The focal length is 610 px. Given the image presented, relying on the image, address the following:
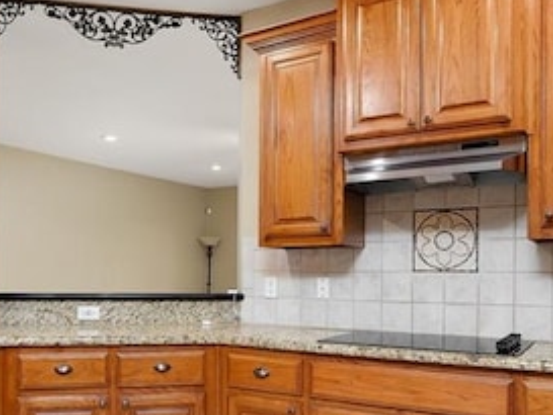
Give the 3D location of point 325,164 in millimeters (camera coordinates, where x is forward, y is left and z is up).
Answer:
(2853, -212, 180)

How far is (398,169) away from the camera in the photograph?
2.61 metres

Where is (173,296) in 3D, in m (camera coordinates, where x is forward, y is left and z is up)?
(3.19, 0.56, -0.48)

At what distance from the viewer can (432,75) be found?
2562mm

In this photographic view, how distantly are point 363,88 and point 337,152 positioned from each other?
11.2 inches

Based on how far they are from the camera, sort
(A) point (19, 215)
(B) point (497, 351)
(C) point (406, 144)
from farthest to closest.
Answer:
1. (A) point (19, 215)
2. (C) point (406, 144)
3. (B) point (497, 351)

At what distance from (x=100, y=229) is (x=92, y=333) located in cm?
504

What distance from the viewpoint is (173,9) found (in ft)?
11.4

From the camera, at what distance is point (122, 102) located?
526 centimetres

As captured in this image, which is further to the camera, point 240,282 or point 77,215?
point 77,215

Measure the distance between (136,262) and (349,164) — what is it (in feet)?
19.0

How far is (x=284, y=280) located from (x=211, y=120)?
2981 mm

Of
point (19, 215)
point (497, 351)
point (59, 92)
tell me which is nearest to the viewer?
point (497, 351)

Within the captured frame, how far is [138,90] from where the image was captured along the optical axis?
4972 mm

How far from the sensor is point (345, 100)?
8.97 feet

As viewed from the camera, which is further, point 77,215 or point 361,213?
point 77,215

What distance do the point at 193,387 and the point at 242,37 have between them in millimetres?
1771

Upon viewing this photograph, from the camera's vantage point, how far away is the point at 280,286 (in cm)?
323

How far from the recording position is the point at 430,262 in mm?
2862

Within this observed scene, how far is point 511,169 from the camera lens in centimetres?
244

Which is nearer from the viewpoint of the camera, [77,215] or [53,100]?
[53,100]

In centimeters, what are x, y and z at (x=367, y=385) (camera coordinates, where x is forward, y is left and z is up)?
(230, -35, -69)

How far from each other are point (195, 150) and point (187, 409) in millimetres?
4718
